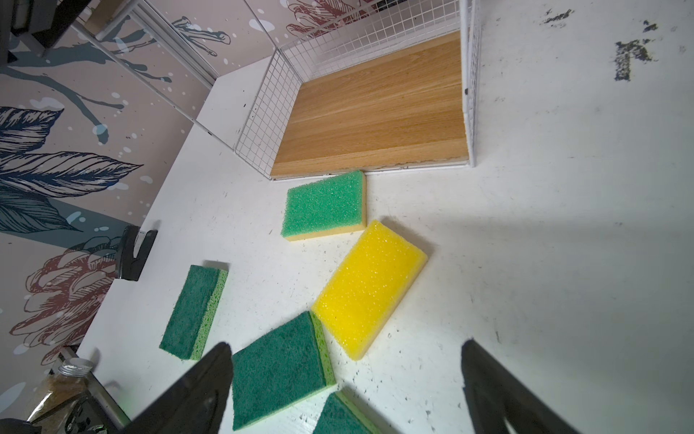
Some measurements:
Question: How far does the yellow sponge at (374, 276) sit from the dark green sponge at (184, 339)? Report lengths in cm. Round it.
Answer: 29 cm

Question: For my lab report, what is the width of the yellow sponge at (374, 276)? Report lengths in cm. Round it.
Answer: 7 cm

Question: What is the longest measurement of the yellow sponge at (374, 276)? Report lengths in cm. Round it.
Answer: 11 cm

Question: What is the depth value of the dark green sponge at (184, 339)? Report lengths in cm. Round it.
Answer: 33 cm

